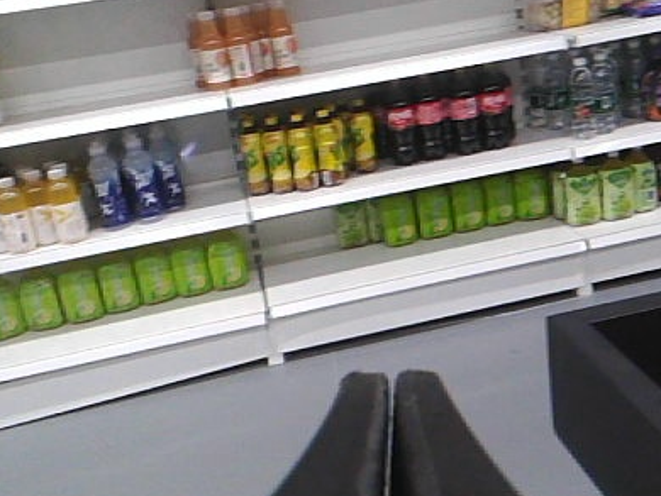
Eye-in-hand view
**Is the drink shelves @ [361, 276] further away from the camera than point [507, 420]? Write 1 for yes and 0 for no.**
1

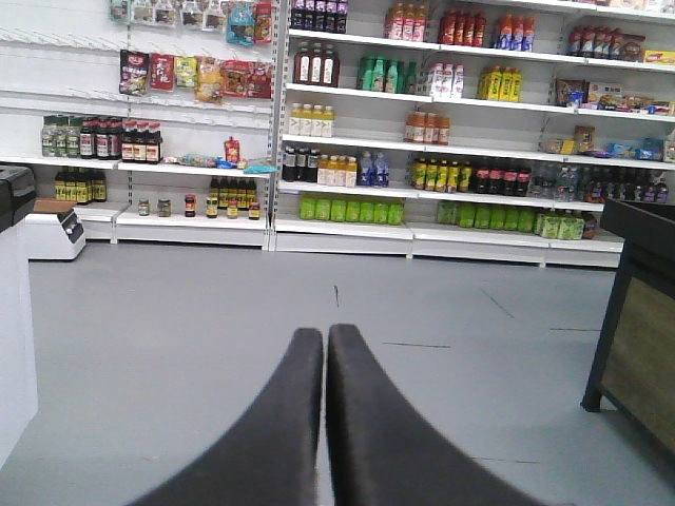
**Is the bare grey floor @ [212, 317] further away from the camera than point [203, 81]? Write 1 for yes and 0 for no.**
0

